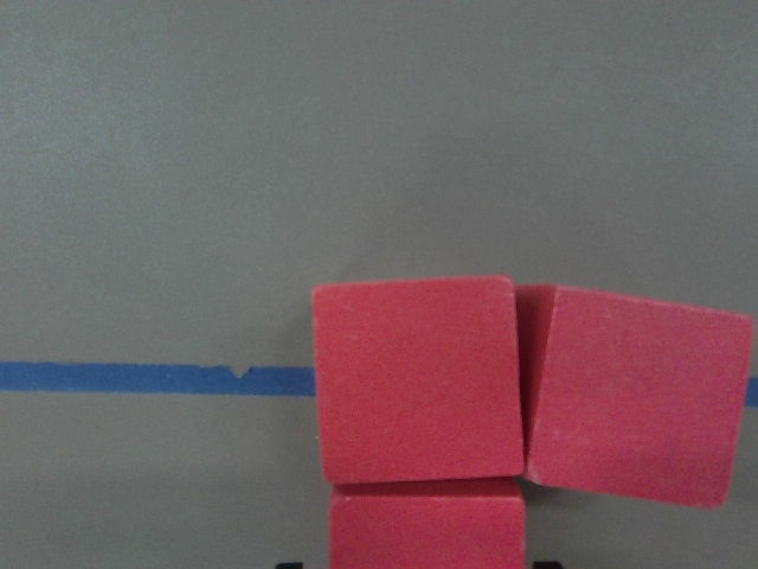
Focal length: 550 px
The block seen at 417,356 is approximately 5.2 cm in width.
